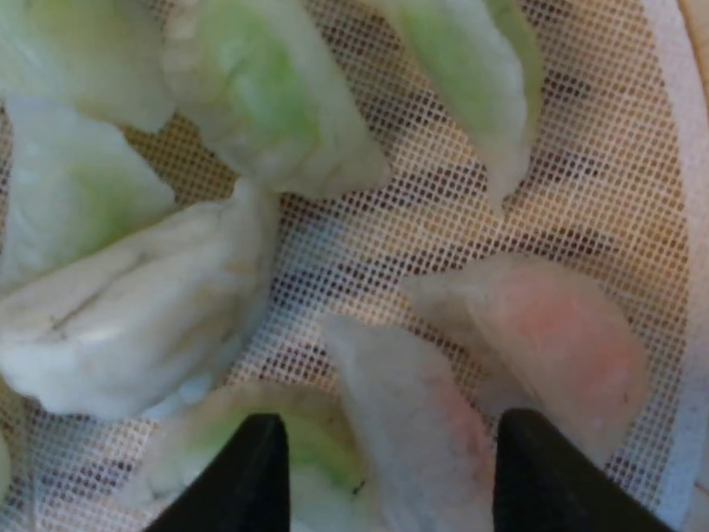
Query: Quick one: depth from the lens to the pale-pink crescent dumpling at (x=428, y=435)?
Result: 12.4 centimeters
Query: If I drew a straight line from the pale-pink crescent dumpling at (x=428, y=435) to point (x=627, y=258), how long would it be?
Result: 5.1 centimeters
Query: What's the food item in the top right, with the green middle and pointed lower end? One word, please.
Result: Dumpling
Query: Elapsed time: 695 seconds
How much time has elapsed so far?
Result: The elapsed time is 695 seconds.
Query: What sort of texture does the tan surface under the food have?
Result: It has a fine woven mesh texture with lots of tiny square holes.
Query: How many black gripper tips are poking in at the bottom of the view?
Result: There are two black gripper tips.
